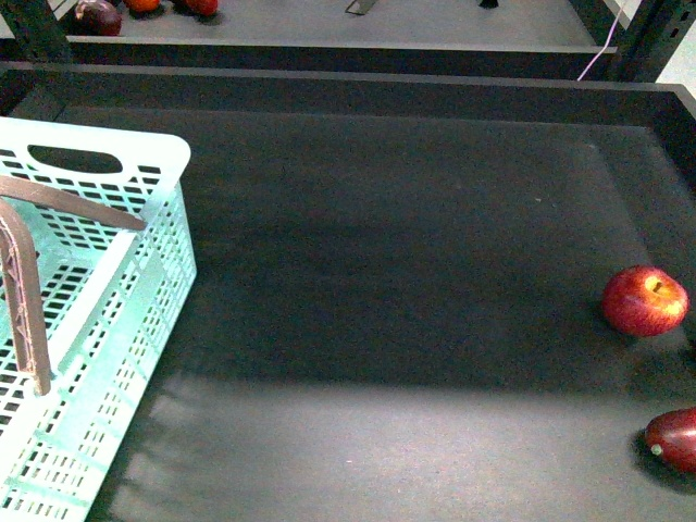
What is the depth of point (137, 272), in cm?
39.3
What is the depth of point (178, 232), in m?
0.486
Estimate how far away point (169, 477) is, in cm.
45.5
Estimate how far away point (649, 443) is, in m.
0.431
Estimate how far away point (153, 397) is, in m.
0.464
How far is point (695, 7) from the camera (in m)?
0.626
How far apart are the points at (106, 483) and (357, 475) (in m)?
0.245
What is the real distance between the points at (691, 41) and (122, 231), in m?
0.943
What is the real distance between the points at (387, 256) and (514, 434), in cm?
28.8
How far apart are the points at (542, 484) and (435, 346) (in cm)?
17.8
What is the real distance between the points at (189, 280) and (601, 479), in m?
0.512
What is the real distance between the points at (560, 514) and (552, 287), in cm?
30.6
